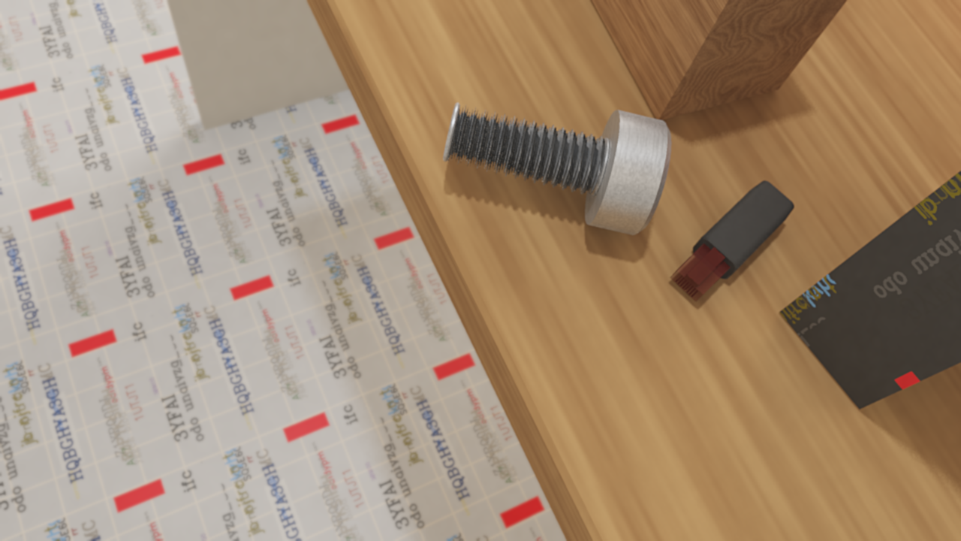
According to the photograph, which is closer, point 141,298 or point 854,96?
point 854,96

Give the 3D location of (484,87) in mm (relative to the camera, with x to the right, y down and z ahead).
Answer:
(2, -66, 292)

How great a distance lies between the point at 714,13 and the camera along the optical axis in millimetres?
248

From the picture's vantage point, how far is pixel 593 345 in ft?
0.840

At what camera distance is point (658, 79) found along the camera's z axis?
28.8 centimetres

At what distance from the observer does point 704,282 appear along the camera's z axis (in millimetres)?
261

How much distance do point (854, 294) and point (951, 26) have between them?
17.7cm

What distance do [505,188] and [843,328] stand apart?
116 mm

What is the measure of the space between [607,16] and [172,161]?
1011mm

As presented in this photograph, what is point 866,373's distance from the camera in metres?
0.248

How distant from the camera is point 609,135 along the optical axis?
0.261 metres

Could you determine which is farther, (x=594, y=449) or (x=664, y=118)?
(x=664, y=118)

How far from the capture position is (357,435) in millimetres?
1056

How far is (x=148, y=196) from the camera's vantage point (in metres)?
1.155

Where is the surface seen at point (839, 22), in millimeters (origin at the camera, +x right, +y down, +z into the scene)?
(149, -102, 333)

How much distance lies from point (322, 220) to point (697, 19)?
97.1 centimetres

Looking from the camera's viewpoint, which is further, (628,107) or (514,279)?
(628,107)
